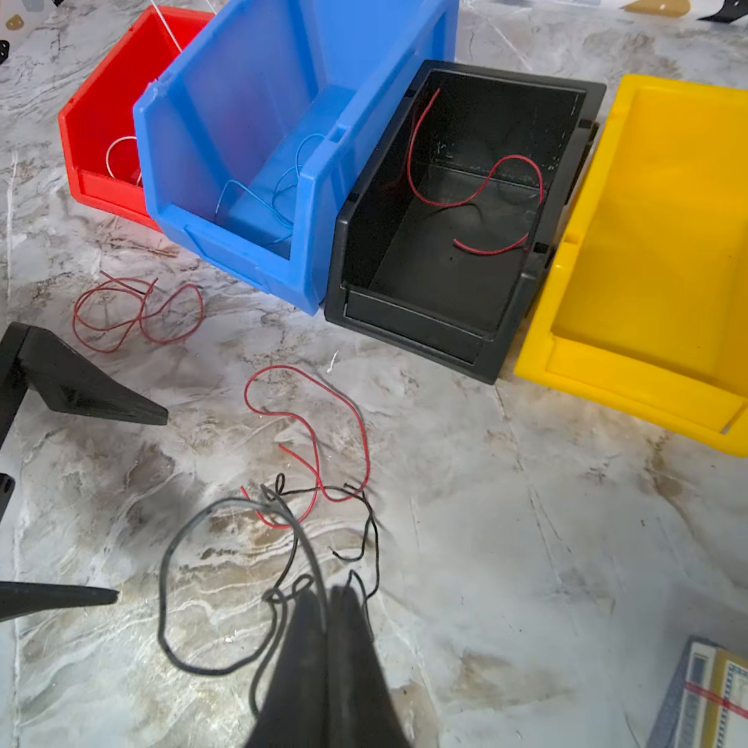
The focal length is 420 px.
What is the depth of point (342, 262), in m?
0.269
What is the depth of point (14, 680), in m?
0.271
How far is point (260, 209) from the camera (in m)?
0.377
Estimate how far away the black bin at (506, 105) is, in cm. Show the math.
Physical size ≈ 18.4 cm
Edges: (402, 346), (509, 72)
Apparent size = √((509 − 402)² + (346 − 72)²) = 294 px
Depth = focal length × physical size ÷ apparent size = 420 × 18.4 ÷ 294 = 26.3 cm
